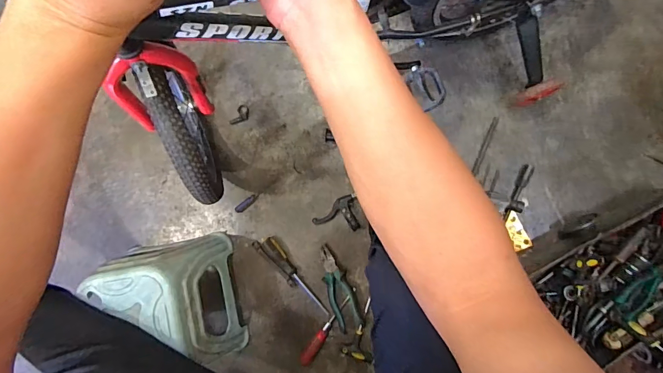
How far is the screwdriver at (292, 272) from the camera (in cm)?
88.9
